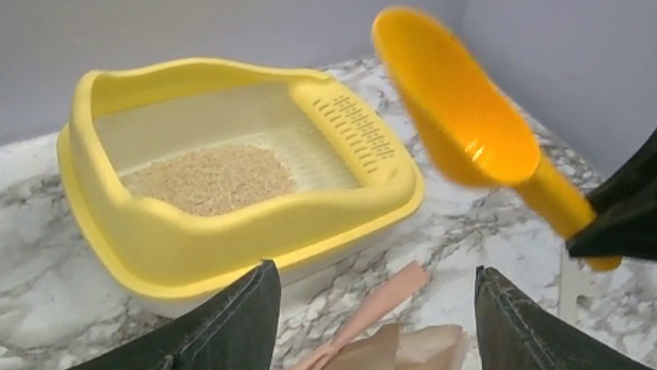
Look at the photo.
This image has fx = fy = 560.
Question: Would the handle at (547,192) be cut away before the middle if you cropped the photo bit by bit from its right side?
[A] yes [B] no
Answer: A

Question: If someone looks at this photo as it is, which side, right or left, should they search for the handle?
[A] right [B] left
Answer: A

